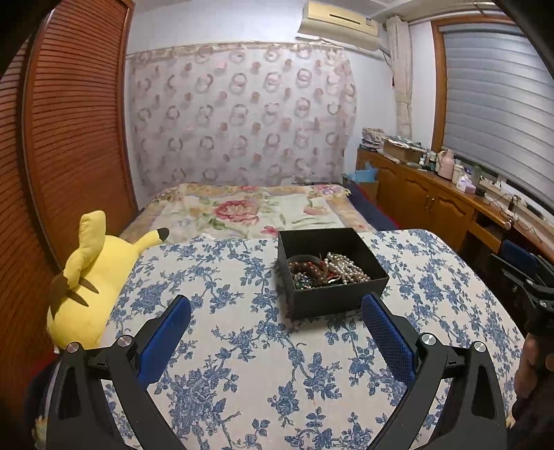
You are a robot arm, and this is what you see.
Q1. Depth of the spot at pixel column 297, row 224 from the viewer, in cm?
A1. It's roughly 106.3 cm from the lens.

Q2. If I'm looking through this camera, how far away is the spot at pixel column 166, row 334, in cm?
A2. The camera is 7.8 cm from the spot at pixel column 166, row 334.

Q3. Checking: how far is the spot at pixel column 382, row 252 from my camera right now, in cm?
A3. The depth is 38.2 cm.

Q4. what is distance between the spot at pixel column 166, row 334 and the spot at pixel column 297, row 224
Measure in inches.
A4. Around 39.5 in, point to point.

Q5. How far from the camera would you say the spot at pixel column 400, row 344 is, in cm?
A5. Somewhere near 6.5 cm.

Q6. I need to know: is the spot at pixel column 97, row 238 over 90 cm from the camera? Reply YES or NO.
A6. NO

